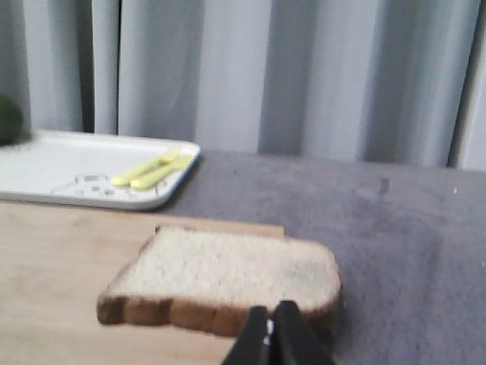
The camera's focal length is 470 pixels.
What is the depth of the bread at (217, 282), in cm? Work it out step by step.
Physical size ≈ 13.5 cm
Edge pixels: (119, 274), (338, 294)
Size in the image = √((338 − 119)² + (294 − 274)²) = 220 px
Depth = focal length × physical size ÷ size in the image = 470 × 13.5 ÷ 220 = 28.8 cm
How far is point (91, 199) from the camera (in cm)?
47.0
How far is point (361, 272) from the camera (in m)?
0.388
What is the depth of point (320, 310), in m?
0.271
